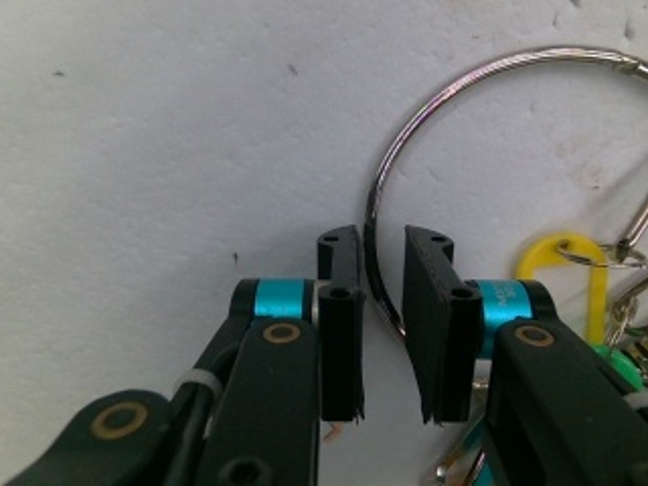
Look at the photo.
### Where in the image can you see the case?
no case in this image

### how far is it the spot at pixel (x=377, y=401) to the yellow tag at (x=598, y=294)
In mm, please. Roughly is fine.
63mm

